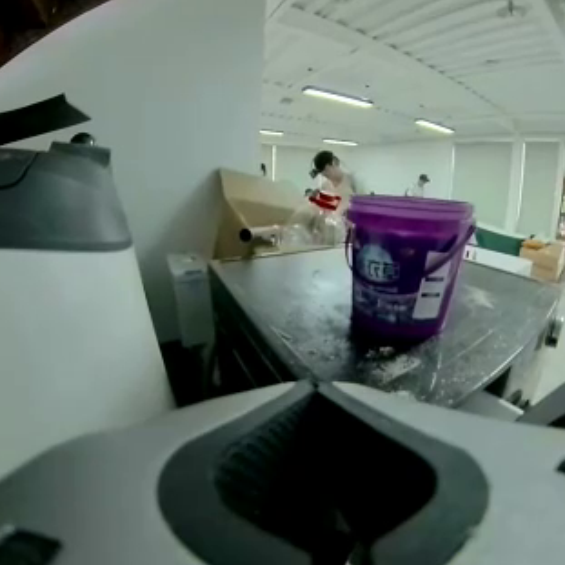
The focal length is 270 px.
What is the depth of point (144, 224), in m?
1.238
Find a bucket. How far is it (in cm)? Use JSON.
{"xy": [406, 246], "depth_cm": 28.4}
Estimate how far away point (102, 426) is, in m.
0.195
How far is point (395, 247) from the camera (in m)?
0.290
